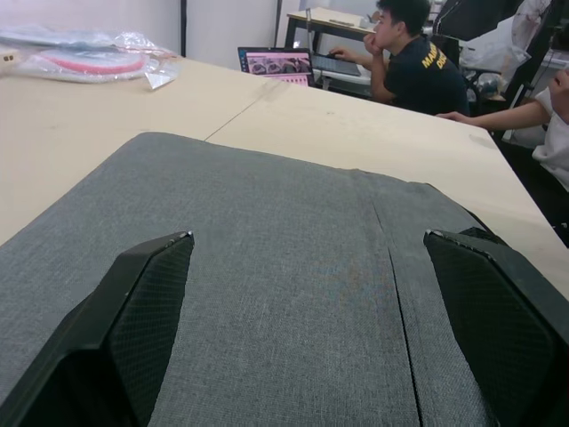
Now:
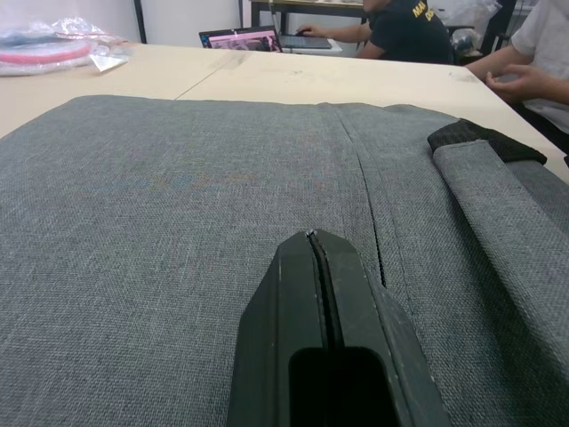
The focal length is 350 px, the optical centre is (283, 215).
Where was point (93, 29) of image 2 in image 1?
[148, 44]
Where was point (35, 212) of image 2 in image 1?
hidden
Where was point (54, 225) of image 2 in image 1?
hidden
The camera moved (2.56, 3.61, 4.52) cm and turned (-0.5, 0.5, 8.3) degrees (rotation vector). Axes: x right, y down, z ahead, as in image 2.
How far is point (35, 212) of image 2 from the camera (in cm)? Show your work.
In image 1: hidden, so can't triangulate
Estimated depth: about 12.6 cm
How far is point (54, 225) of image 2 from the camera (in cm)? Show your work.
In image 1: hidden, so can't triangulate
Estimated depth: about 11.9 cm
